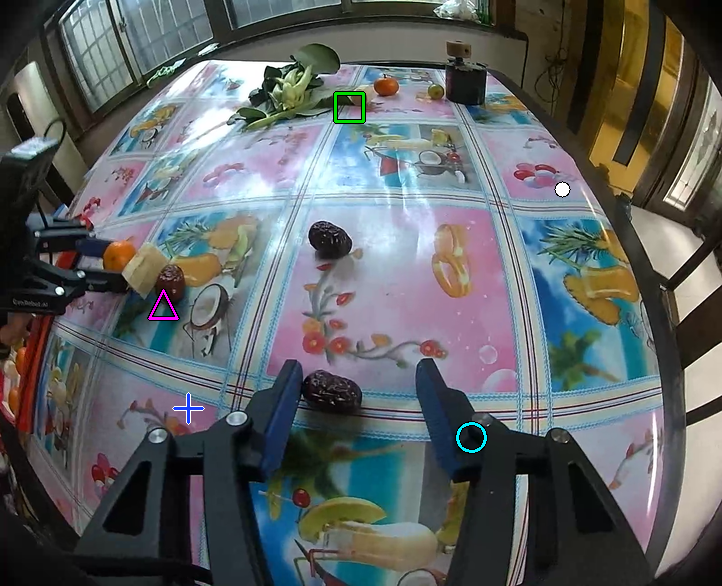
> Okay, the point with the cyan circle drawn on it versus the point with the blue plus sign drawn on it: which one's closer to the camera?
Looks like the point with the cyan circle drawn on it.
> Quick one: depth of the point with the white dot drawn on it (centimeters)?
Looks like 17.6 cm.
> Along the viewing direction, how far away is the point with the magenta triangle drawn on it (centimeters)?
16.5 cm or so.
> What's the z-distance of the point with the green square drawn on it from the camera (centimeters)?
Approximately 29.2 cm.
